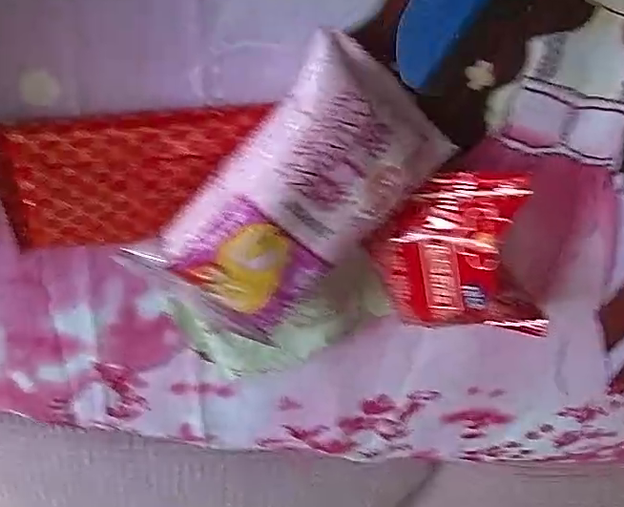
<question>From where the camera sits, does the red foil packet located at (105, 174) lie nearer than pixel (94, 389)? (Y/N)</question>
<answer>Y</answer>
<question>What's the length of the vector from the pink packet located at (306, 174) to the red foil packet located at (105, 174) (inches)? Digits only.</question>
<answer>2.9</answer>
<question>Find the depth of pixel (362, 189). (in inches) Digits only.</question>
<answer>7.3</answer>
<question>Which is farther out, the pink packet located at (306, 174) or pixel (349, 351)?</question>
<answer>pixel (349, 351)</answer>
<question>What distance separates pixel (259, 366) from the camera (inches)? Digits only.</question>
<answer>10.1</answer>
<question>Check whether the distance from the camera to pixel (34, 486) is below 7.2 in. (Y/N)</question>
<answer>N</answer>
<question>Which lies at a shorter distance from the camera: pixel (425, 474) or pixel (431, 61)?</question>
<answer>pixel (431, 61)</answer>
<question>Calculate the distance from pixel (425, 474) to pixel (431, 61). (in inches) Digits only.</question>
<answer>16.0</answer>
